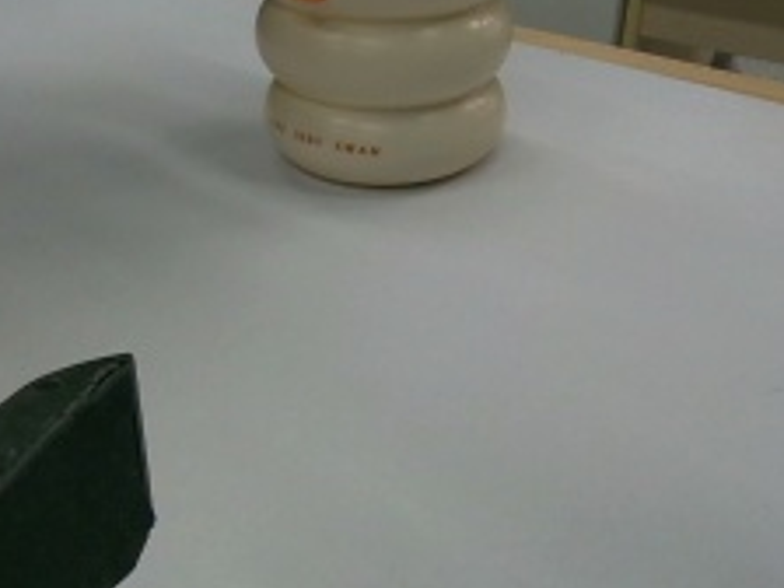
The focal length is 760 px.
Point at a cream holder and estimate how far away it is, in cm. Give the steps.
Pixel: (383, 47)
Edges: (260, 50), (505, 50)
Apparent size = 505 − 260 = 245 px
True size ≈ 9.4 cm
Distance = focal length × true size ÷ apparent size = 760 × 9.4 ÷ 245 = 29.2 cm
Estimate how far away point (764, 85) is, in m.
0.463
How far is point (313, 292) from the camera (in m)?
0.252
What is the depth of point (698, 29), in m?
1.402
